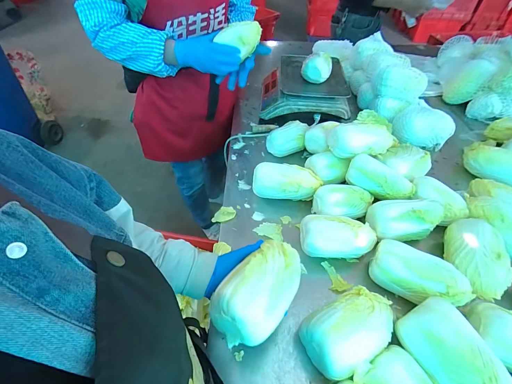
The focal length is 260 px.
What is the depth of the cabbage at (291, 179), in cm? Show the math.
Edge pixels: (252, 177), (322, 183)
True size ≈ 19.0 cm
Size in the image = sqrt((322 - 252)^2 + (183 - 177)^2) = 70 px
Distance from the camera = focal length * true size / size in the image = 260 * 19.0 / 70 = 70.6 cm
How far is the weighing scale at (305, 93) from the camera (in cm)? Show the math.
Edge pixels: (262, 89), (350, 90)
True size ≈ 34.4 cm
Size in the image = sqrt((350 - 262)^2 + (90 - 89)^2) = 88 px
Distance from the camera = focal length * true size / size in the image = 260 * 34.4 / 88 = 101.6 cm
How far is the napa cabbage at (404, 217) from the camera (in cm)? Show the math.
Edge pixels: (365, 218), (443, 217)
True size ≈ 18.5 cm
Size in the image = sqrt((443 - 365)^2 + (218 - 217)^2) = 78 px
Distance from the camera = focal length * true size / size in the image = 260 * 18.5 / 78 = 61.7 cm
